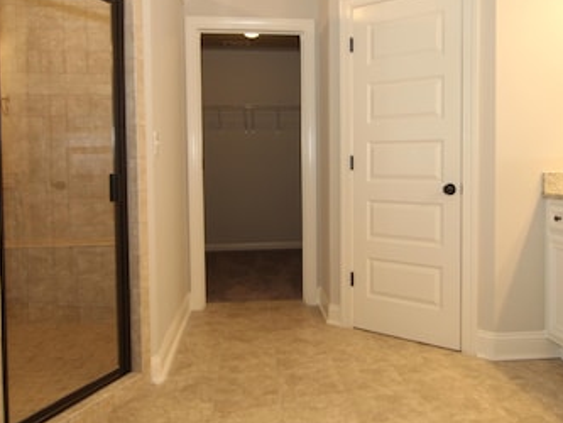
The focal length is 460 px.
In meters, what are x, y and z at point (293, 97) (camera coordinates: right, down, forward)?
(0.17, -1.51, 5.93)

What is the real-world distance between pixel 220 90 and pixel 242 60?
48 cm

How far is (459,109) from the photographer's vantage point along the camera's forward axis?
2537 mm

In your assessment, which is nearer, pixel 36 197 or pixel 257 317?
pixel 36 197

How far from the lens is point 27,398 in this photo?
82.8 inches

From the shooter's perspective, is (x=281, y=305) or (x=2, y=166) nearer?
(x=2, y=166)

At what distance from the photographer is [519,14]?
7.78 feet

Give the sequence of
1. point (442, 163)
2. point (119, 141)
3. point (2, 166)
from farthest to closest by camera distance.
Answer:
point (442, 163) > point (119, 141) > point (2, 166)

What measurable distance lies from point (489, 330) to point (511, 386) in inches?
14.4

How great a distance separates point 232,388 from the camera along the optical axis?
7.74 feet

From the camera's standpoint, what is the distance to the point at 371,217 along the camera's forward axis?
2.97 meters

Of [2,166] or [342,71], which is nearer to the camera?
[2,166]

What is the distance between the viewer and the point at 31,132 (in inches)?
97.6

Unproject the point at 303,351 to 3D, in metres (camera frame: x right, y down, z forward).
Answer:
(0.14, 0.81, 2.78)

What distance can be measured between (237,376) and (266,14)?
100 inches

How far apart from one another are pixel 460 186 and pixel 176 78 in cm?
193

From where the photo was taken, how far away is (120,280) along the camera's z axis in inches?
91.2

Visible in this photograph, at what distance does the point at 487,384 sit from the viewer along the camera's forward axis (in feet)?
7.58

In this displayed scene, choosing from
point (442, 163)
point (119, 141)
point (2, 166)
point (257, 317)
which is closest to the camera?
point (2, 166)

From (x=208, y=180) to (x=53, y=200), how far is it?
10.9 feet

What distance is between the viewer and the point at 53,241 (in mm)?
2888

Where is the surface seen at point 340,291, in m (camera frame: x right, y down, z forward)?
(0.41, 0.53, 3.18)

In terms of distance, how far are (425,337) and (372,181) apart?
994 mm
